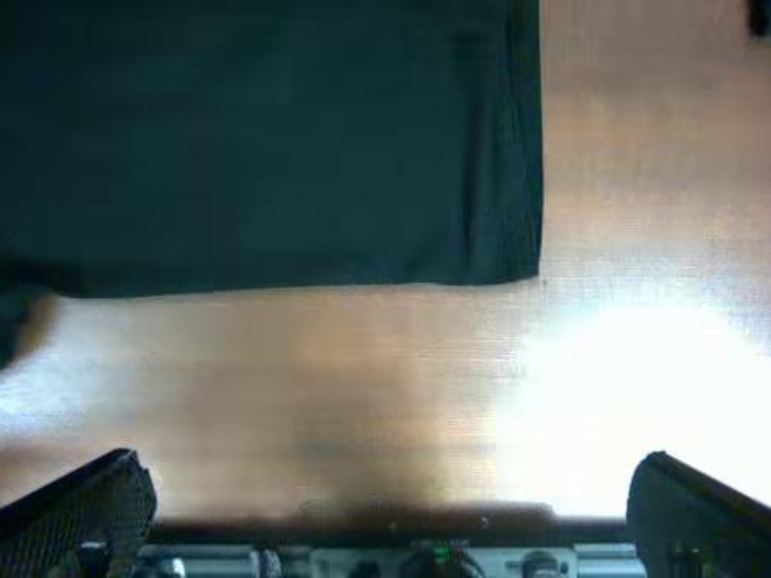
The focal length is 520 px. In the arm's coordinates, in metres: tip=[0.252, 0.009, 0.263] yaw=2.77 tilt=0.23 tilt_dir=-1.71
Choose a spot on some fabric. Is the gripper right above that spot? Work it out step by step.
Fabric: pixel (142, 146)
Spot straight below the gripper: (412, 255)
Offset right in the image: about -0.189 m
Offset up in the image: about 0.074 m
Image right, in the arm's axes = (cos(yaw), sin(yaw)) = (cos(2.77), sin(2.77)) = (-0.932, 0.363)
Image up, in the arm's axes = (-sin(yaw), cos(yaw)) = (-0.363, -0.932)
Move = offset right * image right + offset up * image up = -0.189 * (-0.932, 0.363) + 0.074 * (-0.363, -0.932) = (0.149, -0.138) m
Goal = tip + move = (0.252, 0.009) + (0.149, -0.138) = (0.401, -0.129) m
Distance to move = sqrt(0.149^2 + (-0.138)^2) = 0.203 m
Lined up (within 0.02 m)? 0.203 >= 0.02, so no
